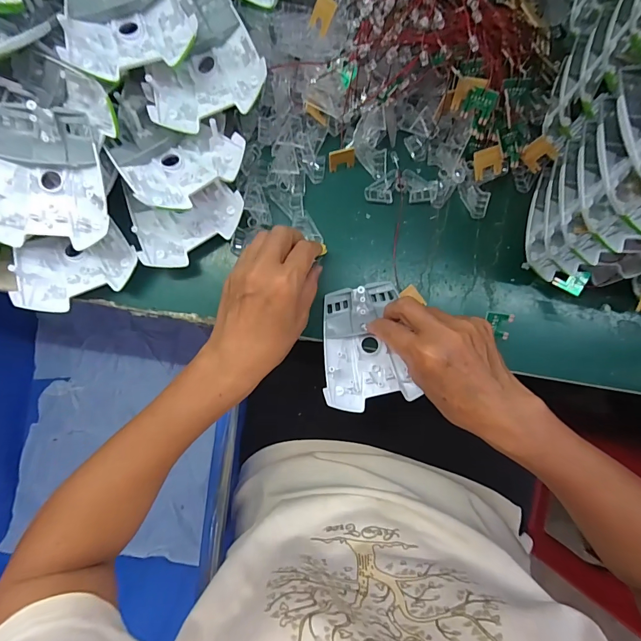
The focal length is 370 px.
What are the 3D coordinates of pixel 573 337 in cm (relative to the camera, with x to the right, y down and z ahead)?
(24.5, 1.6, 36.1)

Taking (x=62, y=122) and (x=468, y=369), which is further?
(x=62, y=122)

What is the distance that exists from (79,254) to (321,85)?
269 mm

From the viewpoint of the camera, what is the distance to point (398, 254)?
14.37 inches

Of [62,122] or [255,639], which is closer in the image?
[255,639]

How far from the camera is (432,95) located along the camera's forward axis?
1.143 ft

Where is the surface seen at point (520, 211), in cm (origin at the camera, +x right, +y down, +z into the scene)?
(19.5, -10.6, 36.4)

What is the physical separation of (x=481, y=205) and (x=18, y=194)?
40.8 cm

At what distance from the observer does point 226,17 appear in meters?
0.312

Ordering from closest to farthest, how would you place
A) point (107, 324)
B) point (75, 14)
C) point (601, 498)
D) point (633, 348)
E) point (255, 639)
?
point (255, 639) → point (601, 498) → point (75, 14) → point (633, 348) → point (107, 324)

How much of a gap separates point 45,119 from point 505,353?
446 millimetres

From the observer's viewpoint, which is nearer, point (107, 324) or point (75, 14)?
point (75, 14)

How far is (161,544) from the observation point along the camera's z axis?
716mm

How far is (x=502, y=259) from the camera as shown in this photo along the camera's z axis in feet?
1.212

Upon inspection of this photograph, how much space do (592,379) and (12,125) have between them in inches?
21.71

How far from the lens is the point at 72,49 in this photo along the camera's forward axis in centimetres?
28.7

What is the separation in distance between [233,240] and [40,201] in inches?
6.26

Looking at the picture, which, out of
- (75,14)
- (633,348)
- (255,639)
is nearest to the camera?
(255,639)

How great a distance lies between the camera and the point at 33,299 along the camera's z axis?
32.0 cm

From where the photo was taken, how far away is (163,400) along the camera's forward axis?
29.3 cm

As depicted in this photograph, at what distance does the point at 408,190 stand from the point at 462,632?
1.137 ft

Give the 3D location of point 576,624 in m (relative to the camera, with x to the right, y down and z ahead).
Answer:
(0.174, 0.207, 0.254)

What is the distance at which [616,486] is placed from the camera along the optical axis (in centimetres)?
27.7
